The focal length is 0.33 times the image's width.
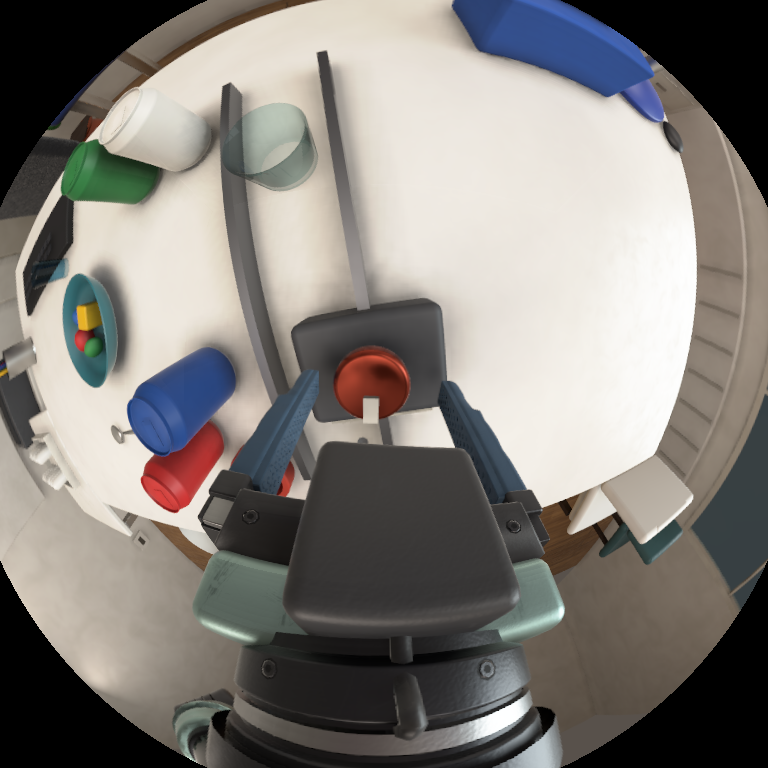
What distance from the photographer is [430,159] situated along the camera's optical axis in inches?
6.51

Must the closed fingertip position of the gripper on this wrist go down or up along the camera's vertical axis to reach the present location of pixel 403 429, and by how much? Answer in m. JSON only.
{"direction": "down", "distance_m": 0.049}

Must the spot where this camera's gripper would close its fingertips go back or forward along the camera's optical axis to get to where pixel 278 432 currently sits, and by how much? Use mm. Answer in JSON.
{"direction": "back", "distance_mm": 69}

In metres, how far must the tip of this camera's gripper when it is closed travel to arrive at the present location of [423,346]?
0.05

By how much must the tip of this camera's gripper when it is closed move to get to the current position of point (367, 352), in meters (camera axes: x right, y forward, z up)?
(-0.007, -0.011, 0.021)

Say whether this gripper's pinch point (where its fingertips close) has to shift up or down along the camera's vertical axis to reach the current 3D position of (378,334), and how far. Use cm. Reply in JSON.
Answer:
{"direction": "up", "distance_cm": 3.8}

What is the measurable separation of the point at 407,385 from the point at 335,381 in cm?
4.7

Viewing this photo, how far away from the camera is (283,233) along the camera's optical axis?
192 mm

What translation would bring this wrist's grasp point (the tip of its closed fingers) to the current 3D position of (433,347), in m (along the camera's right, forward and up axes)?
(0.041, 0.022, 0.030)

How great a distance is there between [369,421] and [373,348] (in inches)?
1.95

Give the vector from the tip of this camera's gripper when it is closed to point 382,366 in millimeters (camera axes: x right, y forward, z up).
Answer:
(2, -9, 13)

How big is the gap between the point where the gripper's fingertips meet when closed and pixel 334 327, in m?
0.06

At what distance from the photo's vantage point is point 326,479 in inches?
1.56

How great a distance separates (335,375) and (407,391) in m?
0.05

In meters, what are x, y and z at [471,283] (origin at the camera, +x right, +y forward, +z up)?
(0.082, 0.216, 0.094)

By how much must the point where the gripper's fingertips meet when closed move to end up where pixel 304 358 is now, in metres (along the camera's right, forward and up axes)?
(-0.059, 0.023, 0.022)

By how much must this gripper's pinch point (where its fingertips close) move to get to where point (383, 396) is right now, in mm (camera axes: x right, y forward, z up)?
(3, 0, -7)

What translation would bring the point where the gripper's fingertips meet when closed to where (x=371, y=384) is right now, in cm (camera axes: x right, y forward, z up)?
(-0.5, -0.4, 0.1)

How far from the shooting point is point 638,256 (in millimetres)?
187

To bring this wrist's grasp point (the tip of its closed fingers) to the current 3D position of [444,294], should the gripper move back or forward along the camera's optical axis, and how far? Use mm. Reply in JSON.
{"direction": "forward", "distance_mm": 52}
